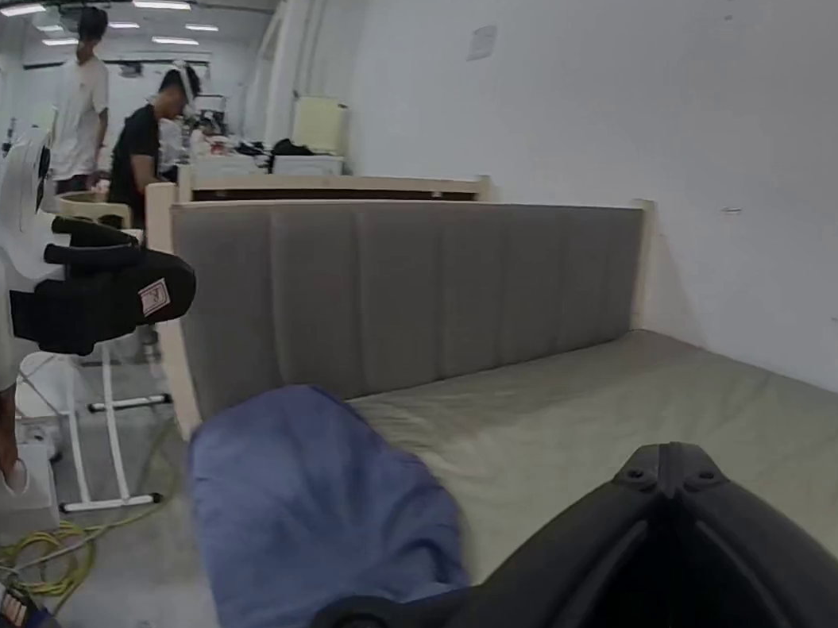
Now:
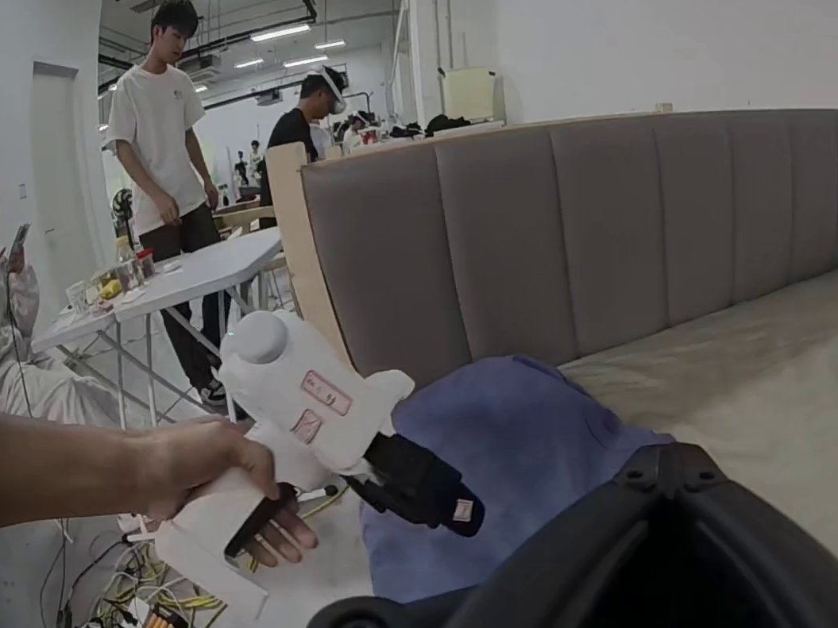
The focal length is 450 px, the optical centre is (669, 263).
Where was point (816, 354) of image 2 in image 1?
[552, 411]
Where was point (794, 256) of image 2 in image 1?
[559, 329]
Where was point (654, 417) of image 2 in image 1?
[412, 445]
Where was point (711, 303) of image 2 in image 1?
[479, 362]
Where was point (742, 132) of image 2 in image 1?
[518, 223]
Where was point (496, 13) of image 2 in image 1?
[360, 45]
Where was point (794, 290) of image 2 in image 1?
[554, 358]
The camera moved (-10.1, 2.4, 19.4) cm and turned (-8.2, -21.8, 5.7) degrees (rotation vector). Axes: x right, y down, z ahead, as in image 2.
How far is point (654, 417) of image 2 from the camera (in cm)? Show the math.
Same point in image 1: (412, 445)
Lens distortion: too large to triangulate
Depth ≈ 53.4 cm
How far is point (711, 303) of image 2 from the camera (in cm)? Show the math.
Same point in image 1: (479, 362)
Lens distortion: too large to triangulate
Depth ≈ 81.0 cm
